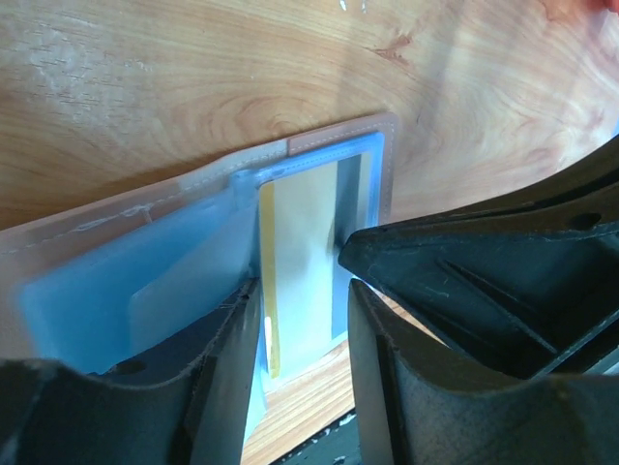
**What's the z-distance of pixel (x=16, y=92) from the camera? Use m.**
Approximately 0.084 m.

**the depth at pixel (x=165, y=326)? Use m.**
Approximately 0.126 m.

**farther from camera: pixel (x=258, y=281) or pixel (x=14, y=332)?**
Pixel (x=258, y=281).

**Which one is more distant from the lens: pixel (x=525, y=333) or pixel (x=300, y=346)?**
Pixel (x=300, y=346).

**So how far away from us is pixel (x=437, y=52) in this picture? Use m.**
Approximately 0.188 m.

**How far does pixel (x=300, y=346) sit from pixel (x=14, y=332)? Use m.**
Approximately 0.113 m.

